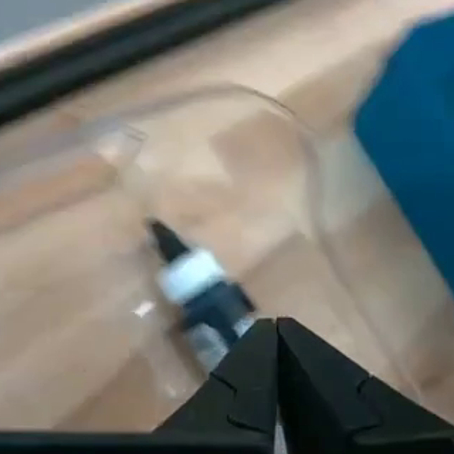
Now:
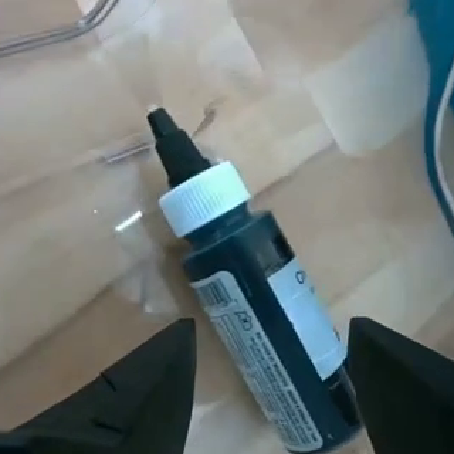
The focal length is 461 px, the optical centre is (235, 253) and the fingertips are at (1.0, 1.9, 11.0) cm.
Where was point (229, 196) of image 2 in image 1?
[206, 271]
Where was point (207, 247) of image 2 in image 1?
[194, 308]
